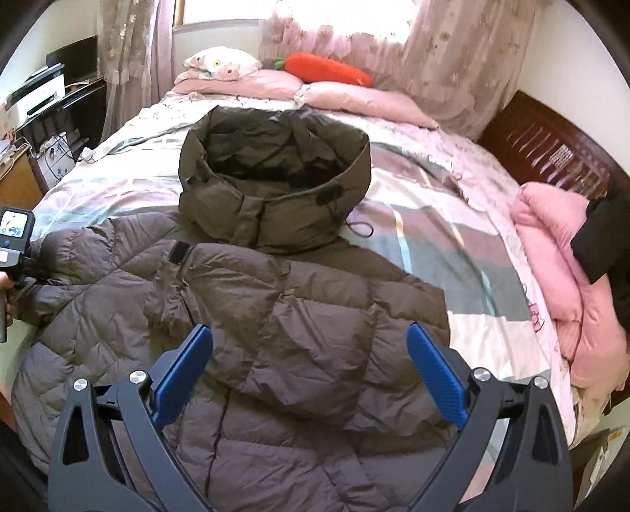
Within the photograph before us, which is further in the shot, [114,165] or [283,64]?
[283,64]

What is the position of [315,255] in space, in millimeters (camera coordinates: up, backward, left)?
(4, -354, -6)

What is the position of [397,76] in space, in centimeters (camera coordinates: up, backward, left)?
(125.6, -124.5, -59.5)

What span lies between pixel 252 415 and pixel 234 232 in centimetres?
24.3

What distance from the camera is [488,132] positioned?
1.26 metres

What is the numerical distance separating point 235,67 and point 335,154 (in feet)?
3.81

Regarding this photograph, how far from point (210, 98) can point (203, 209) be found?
96.6cm

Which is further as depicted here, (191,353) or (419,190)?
(419,190)

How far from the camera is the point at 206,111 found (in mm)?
763

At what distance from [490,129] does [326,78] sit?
4.092 ft

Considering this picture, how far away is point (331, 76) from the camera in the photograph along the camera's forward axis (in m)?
1.19

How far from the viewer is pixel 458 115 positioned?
1333 millimetres

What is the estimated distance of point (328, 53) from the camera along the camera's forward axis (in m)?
1.19

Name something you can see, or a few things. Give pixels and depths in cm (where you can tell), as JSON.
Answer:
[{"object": "bed", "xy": [453, 221], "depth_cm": 54.2}, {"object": "large brown-grey puffer jacket", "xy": [276, 315]}, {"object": "orange carrot plush", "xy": [327, 71], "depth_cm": 117.9}, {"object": "folded pink quilt", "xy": [559, 276]}]

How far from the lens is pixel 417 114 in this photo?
116.0cm

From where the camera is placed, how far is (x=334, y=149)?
0.39 meters

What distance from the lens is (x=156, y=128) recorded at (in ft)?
2.11

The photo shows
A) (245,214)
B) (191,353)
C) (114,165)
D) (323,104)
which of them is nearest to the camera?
(191,353)
